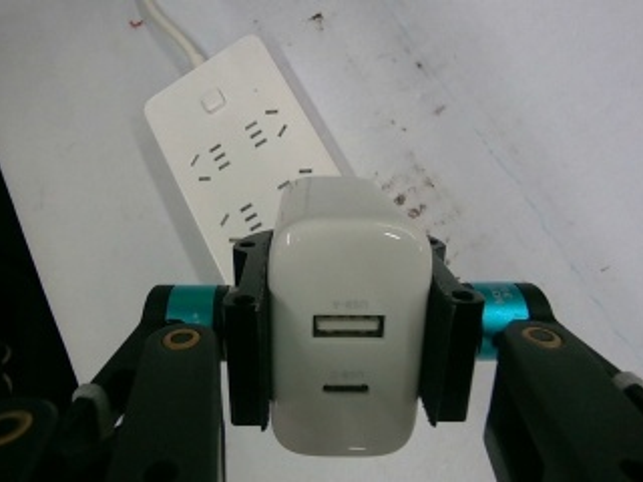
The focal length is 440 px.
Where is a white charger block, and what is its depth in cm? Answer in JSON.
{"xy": [350, 256], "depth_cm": 8.1}
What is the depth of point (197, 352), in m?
0.07
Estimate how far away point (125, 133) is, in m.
0.31
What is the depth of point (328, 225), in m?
0.08
